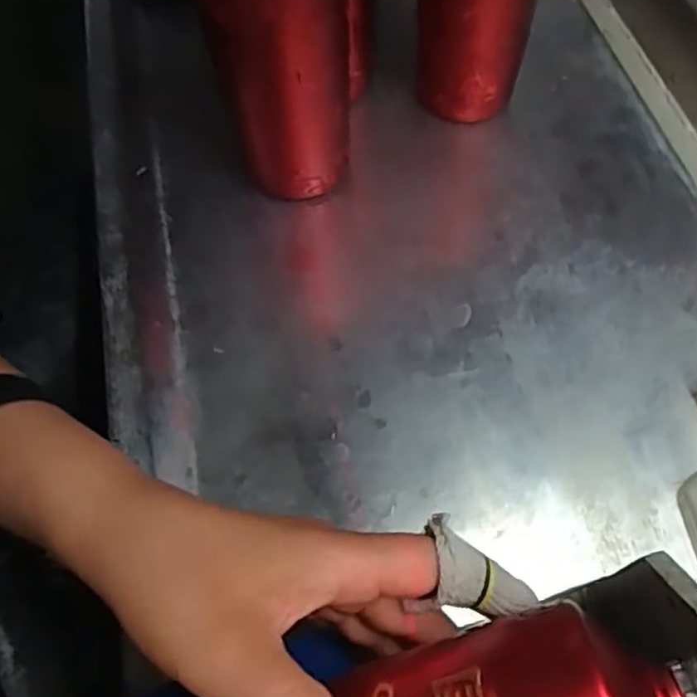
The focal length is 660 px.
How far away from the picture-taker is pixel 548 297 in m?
0.43

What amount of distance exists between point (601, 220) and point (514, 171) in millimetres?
73

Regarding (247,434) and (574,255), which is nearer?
(247,434)

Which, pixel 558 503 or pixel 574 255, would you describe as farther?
pixel 574 255

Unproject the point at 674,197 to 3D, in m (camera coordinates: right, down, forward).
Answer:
(0.239, -0.111, 0.462)

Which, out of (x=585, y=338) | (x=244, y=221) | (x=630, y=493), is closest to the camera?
(x=630, y=493)

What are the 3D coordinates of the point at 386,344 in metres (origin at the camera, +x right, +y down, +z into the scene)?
(0.024, -0.003, 0.411)

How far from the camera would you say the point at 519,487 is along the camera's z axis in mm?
370

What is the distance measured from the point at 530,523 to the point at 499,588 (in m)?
0.12

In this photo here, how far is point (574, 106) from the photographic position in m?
0.50

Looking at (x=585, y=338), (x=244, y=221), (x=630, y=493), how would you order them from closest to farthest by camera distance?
(x=630, y=493) < (x=585, y=338) < (x=244, y=221)

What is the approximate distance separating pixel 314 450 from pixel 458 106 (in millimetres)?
276

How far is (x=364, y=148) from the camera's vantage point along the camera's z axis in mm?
493

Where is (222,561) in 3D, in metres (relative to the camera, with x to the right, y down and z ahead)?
(-0.040, 0.068, 0.222)

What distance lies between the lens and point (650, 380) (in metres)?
0.39

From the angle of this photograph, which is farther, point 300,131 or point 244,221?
point 244,221

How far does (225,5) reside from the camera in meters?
0.35

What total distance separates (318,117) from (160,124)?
0.14 metres

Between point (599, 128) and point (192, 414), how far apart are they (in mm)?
364

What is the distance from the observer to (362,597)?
0.24 m

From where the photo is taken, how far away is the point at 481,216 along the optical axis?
45.3cm

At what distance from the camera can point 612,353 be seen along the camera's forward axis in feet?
1.33

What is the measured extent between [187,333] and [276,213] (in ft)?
0.35
